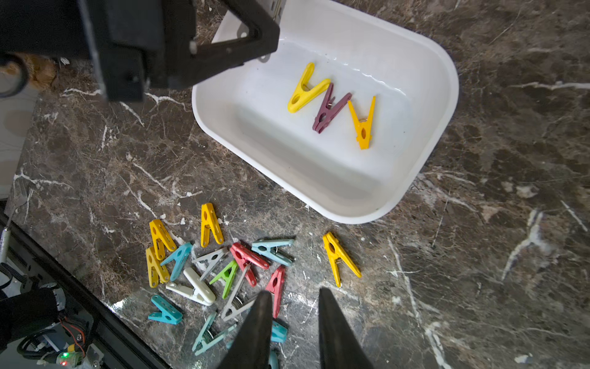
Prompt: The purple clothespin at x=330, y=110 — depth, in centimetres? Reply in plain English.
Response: The depth of the purple clothespin at x=330, y=110 is 23.9 centimetres.

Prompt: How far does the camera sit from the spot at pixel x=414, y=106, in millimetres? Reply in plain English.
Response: The spot at pixel x=414, y=106 sits 222 millimetres from the camera.

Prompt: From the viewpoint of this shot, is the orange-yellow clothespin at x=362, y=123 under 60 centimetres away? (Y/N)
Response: Y

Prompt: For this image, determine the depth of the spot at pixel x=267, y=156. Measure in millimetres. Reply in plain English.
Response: From where the picture was taken, the spot at pixel x=267, y=156 is about 264 millimetres away.

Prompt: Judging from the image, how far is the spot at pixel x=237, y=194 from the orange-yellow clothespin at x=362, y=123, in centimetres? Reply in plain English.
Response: The 3D distance between the spot at pixel x=237, y=194 and the orange-yellow clothespin at x=362, y=123 comes to 18.1 centimetres.

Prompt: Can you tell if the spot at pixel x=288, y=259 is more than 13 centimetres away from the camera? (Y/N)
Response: Y

